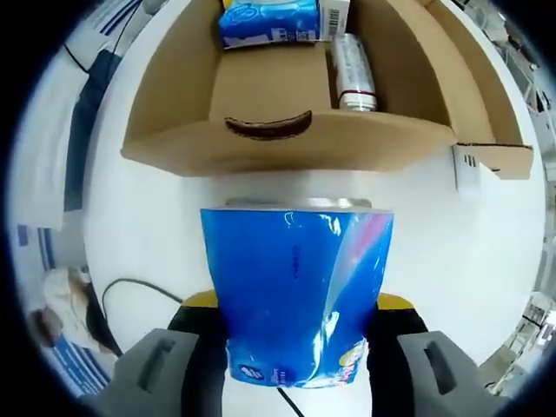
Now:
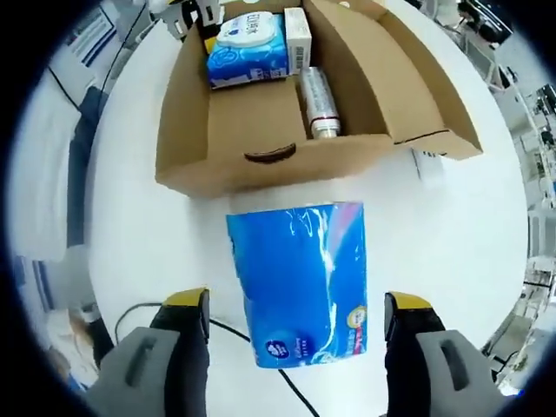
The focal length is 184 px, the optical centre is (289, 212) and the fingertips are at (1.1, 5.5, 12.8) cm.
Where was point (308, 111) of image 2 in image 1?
[338, 82]
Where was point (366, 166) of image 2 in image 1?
[408, 162]
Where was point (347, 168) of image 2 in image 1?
[383, 160]
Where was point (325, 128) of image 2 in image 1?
[357, 104]
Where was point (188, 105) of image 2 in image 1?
[188, 63]
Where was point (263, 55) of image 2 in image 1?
[289, 13]
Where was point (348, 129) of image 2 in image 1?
[388, 110]
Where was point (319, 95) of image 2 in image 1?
[353, 64]
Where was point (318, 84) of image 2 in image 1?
[353, 53]
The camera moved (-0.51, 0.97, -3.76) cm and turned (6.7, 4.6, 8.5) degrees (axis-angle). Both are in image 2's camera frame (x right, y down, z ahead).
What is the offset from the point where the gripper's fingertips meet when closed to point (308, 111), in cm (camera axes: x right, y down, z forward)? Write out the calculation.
Match in image 1: (338, 82)
Lens distortion: too large to triangulate
Depth by eye ≈ 16.3 cm
Right of the camera ≈ 1.8 cm
Down from the camera ≈ -10.1 cm
Offset = (right, down, depth) − fingertips = (1.8, -10.1, 16.3) − (1.1, 5.5, 12.8) = (0.7, -15.6, 3.5) cm
Between the fingers? no
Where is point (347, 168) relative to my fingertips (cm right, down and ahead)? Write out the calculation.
Match in image 1: (383, 160)
Lens distortion: too large to triangulate
Depth by eye ≈ 14.5 cm
Right of the camera ≈ 4.8 cm
Down from the camera ≈ -3.7 cm
Offset = (right, down, depth) − fingertips = (4.8, -3.7, 14.5) − (1.1, 5.5, 12.8) = (3.7, -9.2, 1.7) cm
Between the fingers? no
